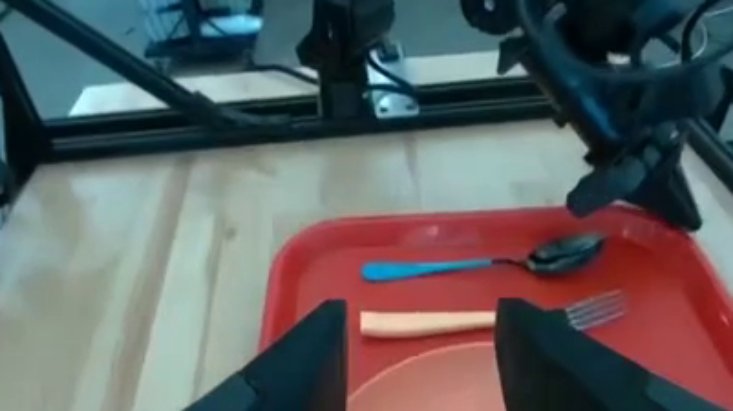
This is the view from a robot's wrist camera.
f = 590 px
The gripper needs to line up with the tray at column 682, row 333; what side-to-side move does that take, in m? Reply in plain English. -> Close to 0.229m right.
Figure out whether the fork lies left or right of the hand. Reply in plain English. -> From what I can see, right.
What's the gripper-frame vertical offset between the gripper's line and the tray, in m? Reply in plain English. -> Should be 0.178m down.
How far away along the pointing direction is the fork from the gripper fingertips, in m? Reply in plain English. -> Close to 0.314m.
How far is the spoon from where the fingertips are, in m? Reply in plain English. -> Around 0.422m to the spoon.
Report the distance the tray lies ahead of the fingertips along the gripper's heading. [m] Reply in plain English. -> About 0.287m, forward only.
